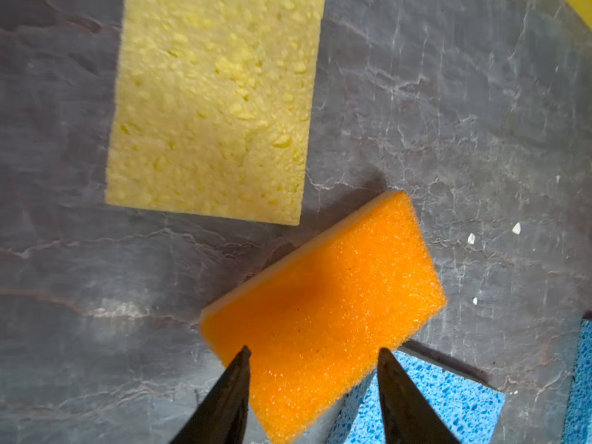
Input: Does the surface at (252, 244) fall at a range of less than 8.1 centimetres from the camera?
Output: no
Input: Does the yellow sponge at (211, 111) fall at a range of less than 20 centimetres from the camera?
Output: yes
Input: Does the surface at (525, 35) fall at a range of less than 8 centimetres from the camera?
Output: no
